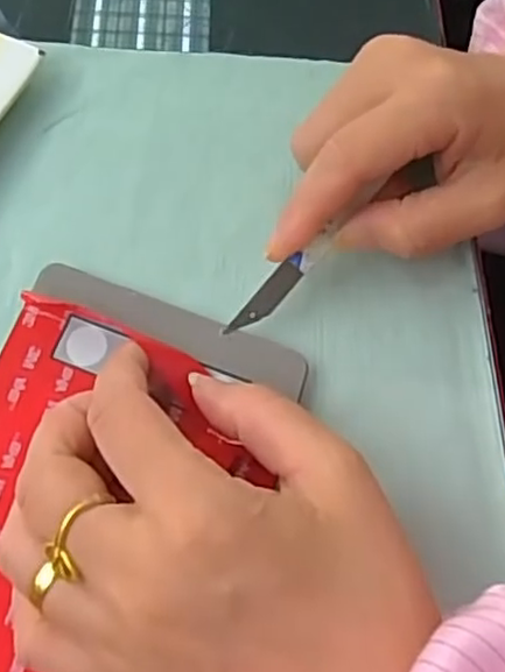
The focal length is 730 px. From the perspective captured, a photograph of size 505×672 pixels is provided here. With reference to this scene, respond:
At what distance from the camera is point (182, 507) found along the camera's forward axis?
0.635ft

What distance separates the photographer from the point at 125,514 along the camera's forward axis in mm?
206

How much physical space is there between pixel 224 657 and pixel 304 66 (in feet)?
0.740

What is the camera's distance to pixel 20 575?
0.708 feet

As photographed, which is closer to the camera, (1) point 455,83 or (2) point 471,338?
(1) point 455,83

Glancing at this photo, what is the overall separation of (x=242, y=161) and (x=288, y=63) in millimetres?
55

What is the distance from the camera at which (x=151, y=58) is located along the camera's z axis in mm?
303

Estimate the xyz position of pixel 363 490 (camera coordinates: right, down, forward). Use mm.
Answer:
(29, 39, 220)

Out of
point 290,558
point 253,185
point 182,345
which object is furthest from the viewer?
point 253,185

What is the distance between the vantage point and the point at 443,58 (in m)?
0.236

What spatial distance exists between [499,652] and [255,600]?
5.4cm

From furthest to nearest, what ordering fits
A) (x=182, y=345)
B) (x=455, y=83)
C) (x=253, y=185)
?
(x=253, y=185) → (x=182, y=345) → (x=455, y=83)

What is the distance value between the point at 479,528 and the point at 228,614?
0.109m

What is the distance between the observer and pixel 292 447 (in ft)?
0.734

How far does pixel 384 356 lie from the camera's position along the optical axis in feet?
0.910

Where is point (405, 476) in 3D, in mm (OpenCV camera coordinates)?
(50, 43, 269)

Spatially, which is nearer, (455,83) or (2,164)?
(455,83)

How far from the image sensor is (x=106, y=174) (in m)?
0.285

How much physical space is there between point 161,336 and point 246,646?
0.101 meters

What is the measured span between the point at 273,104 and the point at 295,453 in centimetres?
15.4

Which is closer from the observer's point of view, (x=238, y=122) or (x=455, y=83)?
(x=455, y=83)

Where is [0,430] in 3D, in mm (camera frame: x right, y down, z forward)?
(-83, 29, 246)

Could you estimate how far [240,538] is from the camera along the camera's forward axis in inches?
7.60
